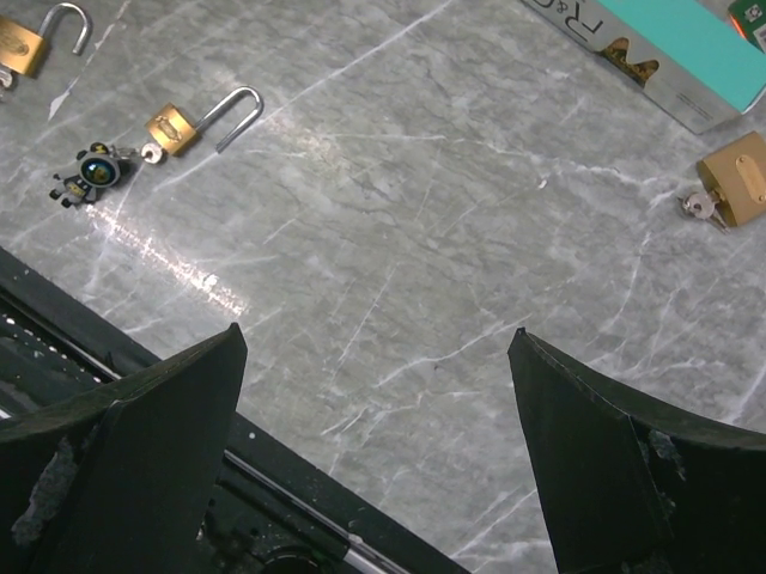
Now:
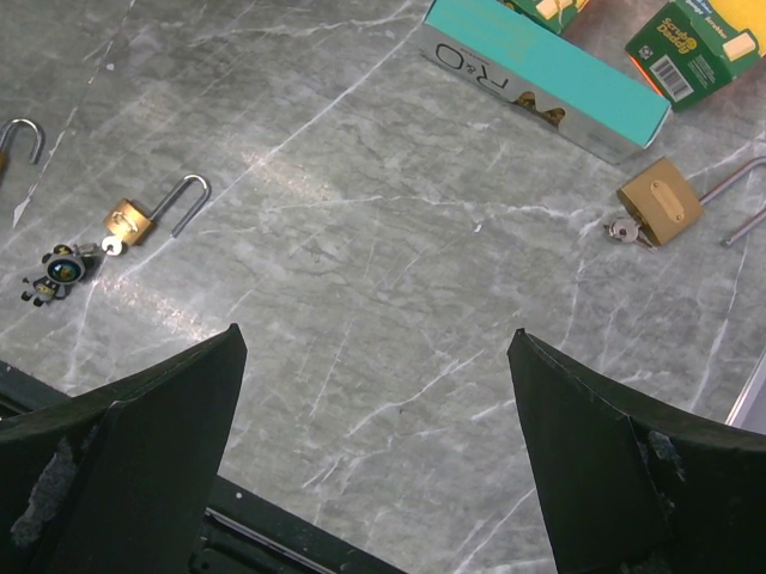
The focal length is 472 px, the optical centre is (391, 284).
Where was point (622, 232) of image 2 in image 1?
[697, 207]
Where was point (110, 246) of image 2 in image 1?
[149, 153]
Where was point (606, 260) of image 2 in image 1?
[674, 235]
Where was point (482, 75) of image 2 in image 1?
[574, 16]
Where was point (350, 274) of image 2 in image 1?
[400, 215]
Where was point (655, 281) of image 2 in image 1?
[723, 265]
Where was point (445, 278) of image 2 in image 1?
[501, 232]
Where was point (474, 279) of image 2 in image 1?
[531, 237]
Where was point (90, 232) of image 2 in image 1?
[129, 136]
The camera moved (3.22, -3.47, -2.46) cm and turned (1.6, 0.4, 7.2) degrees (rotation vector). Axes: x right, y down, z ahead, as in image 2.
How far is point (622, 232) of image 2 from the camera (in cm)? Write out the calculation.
Match in image 1: (697, 207)
Lens distortion: small
With the camera's turn undone = (697, 207) rotated by (-1.6, -0.4, -7.2) degrees = (680, 184)
Parallax in x = 680 − 622 = 58 px
Pixels from centre = 680 − 391 = 289 px
Depth = (focal length × move right − pixels from centre × move ahead) ÷ parallax = (472 × 3.22 − 289 × (-2.46)) ÷ 58 = (1519.84 − (-710.94)) ÷ 58 = 2230.78 ÷ 58 = 38.5 cm
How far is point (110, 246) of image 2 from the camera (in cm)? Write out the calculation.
Match in image 1: (149, 153)
Lens distortion: small
With the camera's turn undone = (149, 153) rotated by (-1.6, -0.4, -7.2) degrees = (133, 198)
Parallax in y = 198 − 246 = -48 px
Pixels from centre = 198 − 284 = -86 px
Depth = (focal length × move down − pixels from centre × move ahead) ÷ parallax = (472 × (-3.47) − (-86) × (-2.46)) ÷ (-48) = (-1637.84 − 211.56) ÷ (-48) = -1849.4 ÷ (-48) = 38.5 cm
